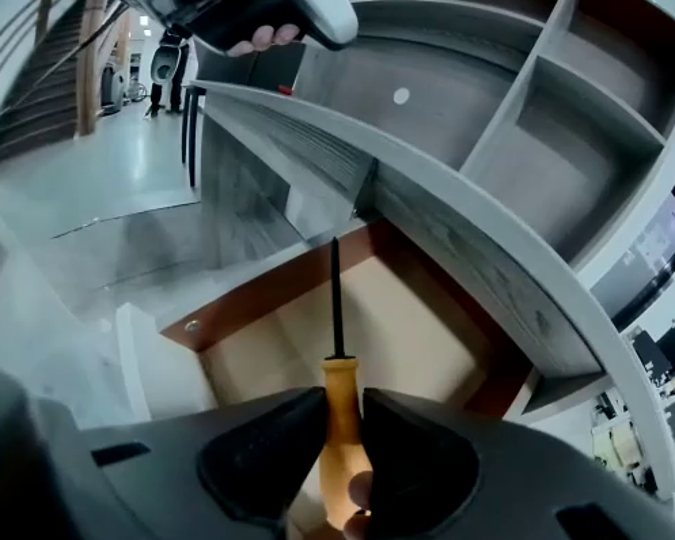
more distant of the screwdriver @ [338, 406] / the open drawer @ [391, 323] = the open drawer
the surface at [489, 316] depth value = 17.1 cm
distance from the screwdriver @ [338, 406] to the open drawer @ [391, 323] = 10.7 cm
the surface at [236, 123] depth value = 29.6 cm
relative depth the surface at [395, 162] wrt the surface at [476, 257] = -3.0 cm
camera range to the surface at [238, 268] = 90.1 cm
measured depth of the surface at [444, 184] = 7.3 cm
